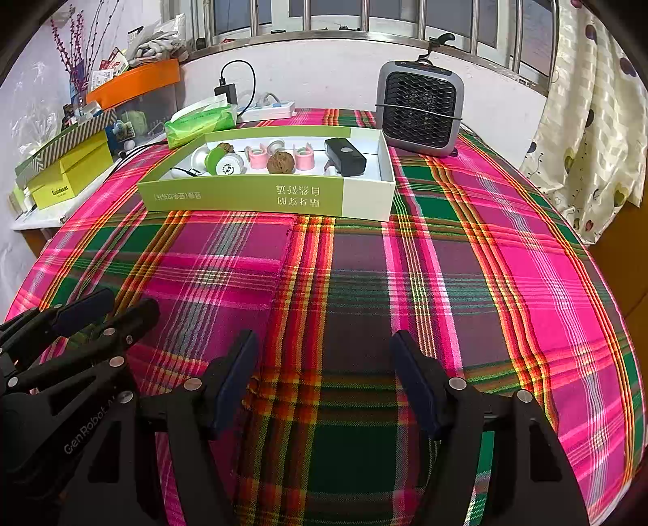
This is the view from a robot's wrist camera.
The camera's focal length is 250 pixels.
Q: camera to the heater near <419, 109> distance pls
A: 25.2 cm
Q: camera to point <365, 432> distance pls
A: 9.2 cm
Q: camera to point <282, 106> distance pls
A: 43.3 cm
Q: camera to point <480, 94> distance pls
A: 41.7 cm
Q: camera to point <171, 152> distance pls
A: 34.7 cm
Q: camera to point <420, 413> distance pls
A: 7.2 cm
